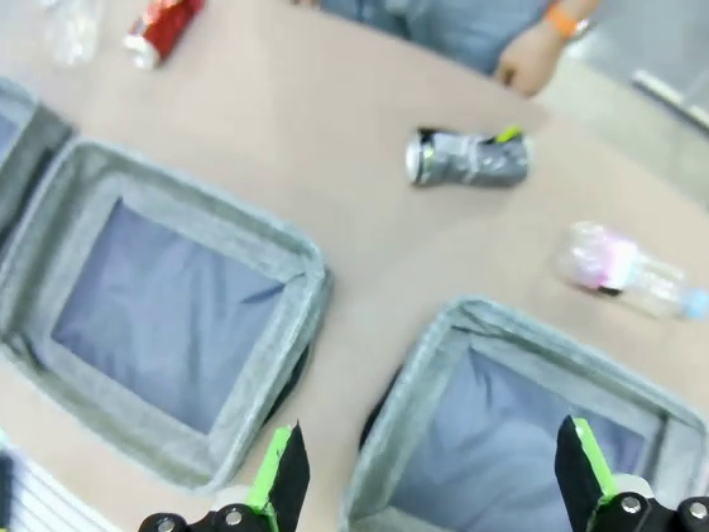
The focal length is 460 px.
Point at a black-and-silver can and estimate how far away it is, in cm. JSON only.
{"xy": [470, 156], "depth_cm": 39.4}
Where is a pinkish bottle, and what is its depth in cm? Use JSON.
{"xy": [622, 274], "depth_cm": 38.4}
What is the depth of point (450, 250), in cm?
42.3
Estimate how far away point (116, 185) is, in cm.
40.1
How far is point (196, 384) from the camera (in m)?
0.388
